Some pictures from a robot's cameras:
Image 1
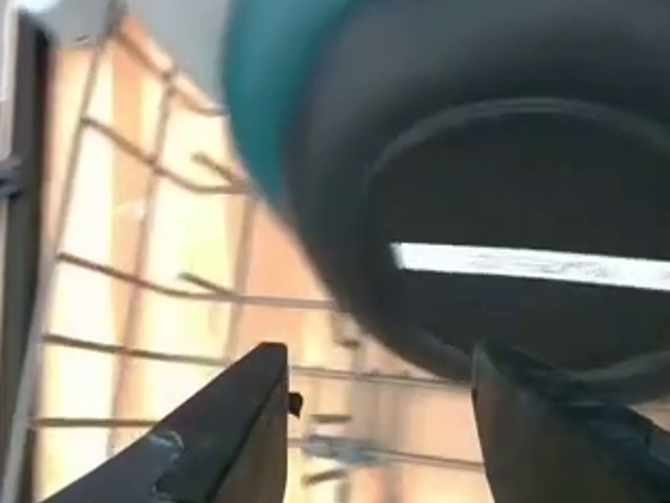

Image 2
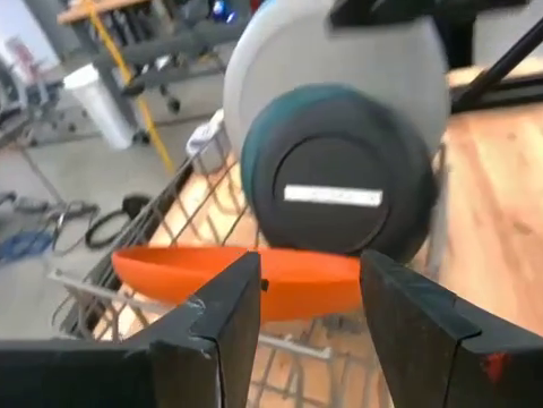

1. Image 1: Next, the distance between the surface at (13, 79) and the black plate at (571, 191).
43.1 cm
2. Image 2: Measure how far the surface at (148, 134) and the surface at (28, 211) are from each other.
101.8 cm
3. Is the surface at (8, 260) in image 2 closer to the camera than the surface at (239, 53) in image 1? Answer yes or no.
no
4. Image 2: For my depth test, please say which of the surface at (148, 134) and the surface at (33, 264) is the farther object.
the surface at (148, 134)
